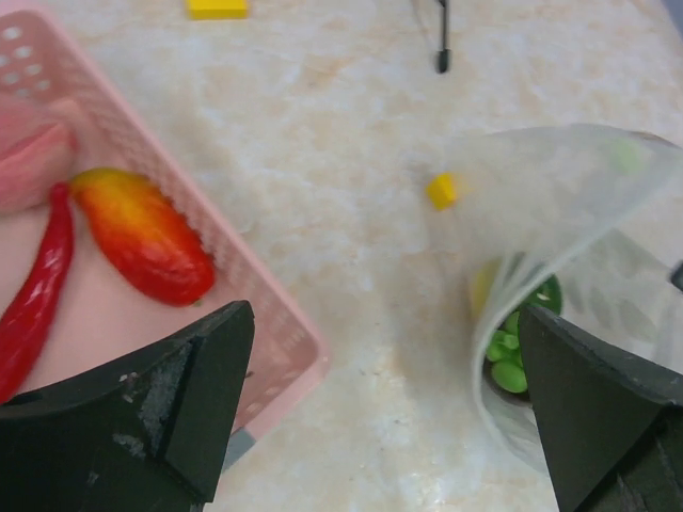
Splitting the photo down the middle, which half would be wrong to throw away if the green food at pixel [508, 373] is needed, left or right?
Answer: Right.
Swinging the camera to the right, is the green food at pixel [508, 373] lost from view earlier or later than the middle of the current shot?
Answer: Later.
